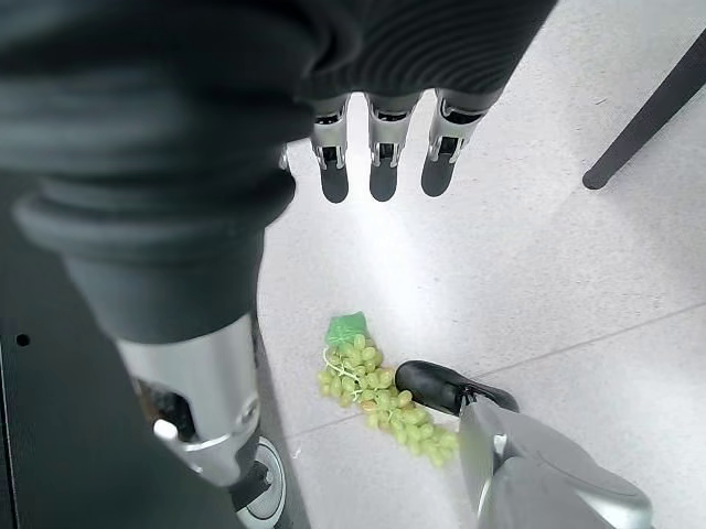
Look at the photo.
How much distance separates the camera from the spot at pixel (662, 218)? Around 495 mm
How much distance separates the camera from the spot at pixel (212, 294)? Around 62 mm
How much distance separates the camera from the spot at pixel (560, 270)? Around 525 mm
How much distance separates the camera from the spot at pixel (210, 290)? Around 61 mm
How much distance separates the camera from the spot at pixel (569, 477)? Around 228 mm
